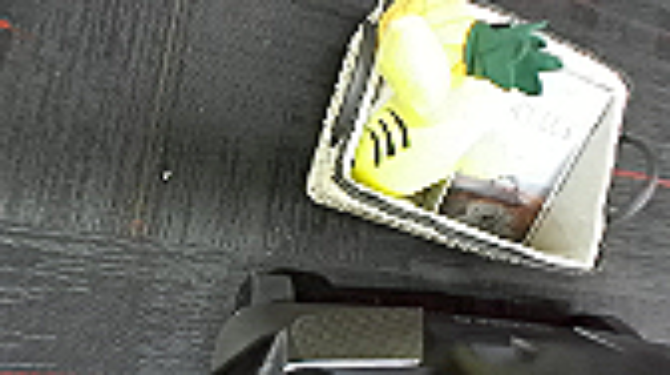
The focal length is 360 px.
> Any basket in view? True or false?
true
